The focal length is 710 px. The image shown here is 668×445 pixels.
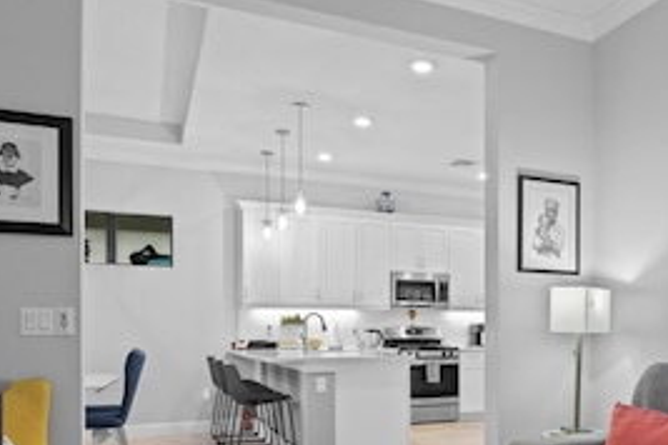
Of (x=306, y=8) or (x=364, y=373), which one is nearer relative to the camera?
(x=306, y=8)

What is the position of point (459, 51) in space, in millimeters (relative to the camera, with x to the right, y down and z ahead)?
(705, -915, 3938)

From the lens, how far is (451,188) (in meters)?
8.85

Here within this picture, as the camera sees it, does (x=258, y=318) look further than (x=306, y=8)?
Yes

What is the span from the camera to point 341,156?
763 centimetres

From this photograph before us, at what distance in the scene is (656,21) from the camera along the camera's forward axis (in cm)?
355

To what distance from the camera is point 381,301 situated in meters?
8.23

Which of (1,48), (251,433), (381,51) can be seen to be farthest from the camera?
(251,433)

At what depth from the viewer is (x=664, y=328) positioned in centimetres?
323

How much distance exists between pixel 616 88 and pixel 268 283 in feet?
15.6

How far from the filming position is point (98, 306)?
750 centimetres

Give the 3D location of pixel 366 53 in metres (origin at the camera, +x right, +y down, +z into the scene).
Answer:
(0.26, -1.08, 4.88)

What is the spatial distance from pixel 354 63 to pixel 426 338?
4192 millimetres

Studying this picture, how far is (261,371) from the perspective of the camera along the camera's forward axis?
6.81 meters

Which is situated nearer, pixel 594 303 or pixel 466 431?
pixel 594 303

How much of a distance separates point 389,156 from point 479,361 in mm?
2586

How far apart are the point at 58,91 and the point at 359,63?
89.3 inches

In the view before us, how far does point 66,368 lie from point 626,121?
116 inches

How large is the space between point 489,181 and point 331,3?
118 cm

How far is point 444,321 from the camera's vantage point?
8736 millimetres

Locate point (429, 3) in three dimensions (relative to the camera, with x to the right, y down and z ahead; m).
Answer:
(0.53, -1.12, 3.86)

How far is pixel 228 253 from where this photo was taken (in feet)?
26.1

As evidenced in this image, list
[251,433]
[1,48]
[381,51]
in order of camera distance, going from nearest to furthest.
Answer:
1. [1,48]
2. [381,51]
3. [251,433]
